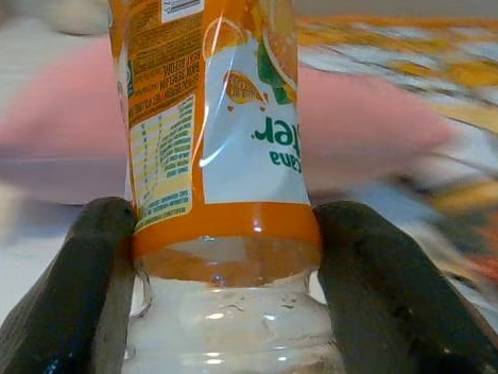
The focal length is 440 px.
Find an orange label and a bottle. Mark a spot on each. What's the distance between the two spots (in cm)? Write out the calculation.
Orange label: at (203, 23), depth ≈ 9.7 cm
Bottle: at (275, 371), depth ≈ 8.5 cm
Gap across the image ≈ 7.4 cm
Depth gap = 9.7 - 8.5 = 1.2 cm
Straight-line distance = √(gap across the image² + depth gap²) = √(7.4² + 1.2²) = 7.5 cm
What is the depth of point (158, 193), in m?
0.090
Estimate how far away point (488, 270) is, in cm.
30.2
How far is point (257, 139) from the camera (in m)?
0.090
